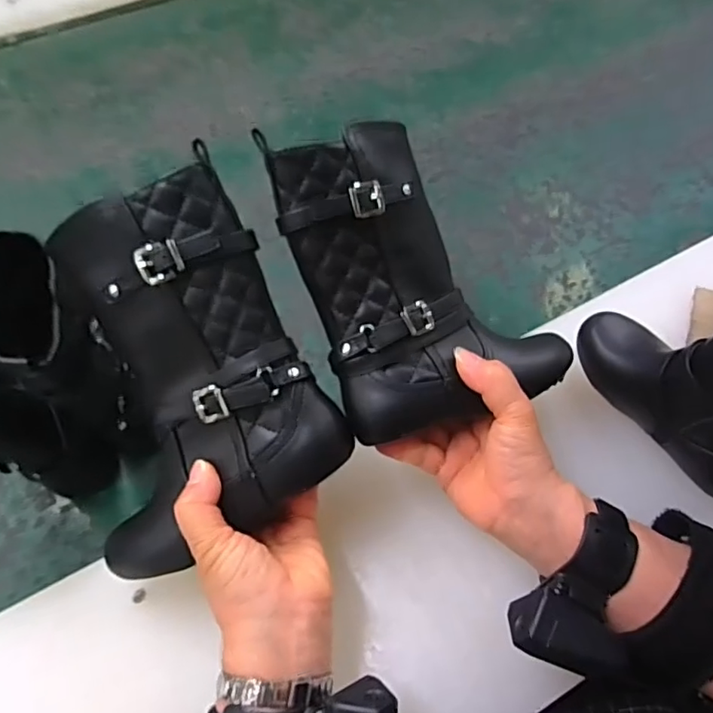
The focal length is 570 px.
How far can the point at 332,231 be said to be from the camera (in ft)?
1.135

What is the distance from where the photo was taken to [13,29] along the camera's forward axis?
976 mm

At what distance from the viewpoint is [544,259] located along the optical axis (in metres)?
0.594

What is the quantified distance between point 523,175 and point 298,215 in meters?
0.430

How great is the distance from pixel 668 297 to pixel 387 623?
37.1 centimetres

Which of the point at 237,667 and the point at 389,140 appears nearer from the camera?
the point at 237,667

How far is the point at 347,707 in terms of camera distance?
283 mm

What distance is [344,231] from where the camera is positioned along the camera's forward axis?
1.143 ft

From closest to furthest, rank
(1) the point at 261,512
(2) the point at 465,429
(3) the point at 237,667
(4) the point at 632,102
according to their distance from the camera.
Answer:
(3) the point at 237,667 < (1) the point at 261,512 < (2) the point at 465,429 < (4) the point at 632,102

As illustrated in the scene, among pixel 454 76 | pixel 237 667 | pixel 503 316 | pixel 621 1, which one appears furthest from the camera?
pixel 621 1

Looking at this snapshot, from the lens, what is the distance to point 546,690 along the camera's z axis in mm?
334

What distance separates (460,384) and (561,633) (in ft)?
0.526

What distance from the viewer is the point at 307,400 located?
0.355 m

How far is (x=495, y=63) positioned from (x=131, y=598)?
770 millimetres

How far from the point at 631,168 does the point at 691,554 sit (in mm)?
509

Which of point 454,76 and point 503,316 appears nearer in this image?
point 503,316

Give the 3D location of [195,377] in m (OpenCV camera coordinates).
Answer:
(-0.090, 0.013, 0.351)

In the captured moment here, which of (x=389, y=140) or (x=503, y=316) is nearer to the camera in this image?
(x=389, y=140)

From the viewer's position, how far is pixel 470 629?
14.51 inches

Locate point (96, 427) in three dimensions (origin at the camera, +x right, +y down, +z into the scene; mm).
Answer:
(-193, 56, 477)

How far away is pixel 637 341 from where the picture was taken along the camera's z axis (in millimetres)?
417

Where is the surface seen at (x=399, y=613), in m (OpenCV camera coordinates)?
(0.032, 0.176, 0.384)

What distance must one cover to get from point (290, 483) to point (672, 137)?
2.136 feet
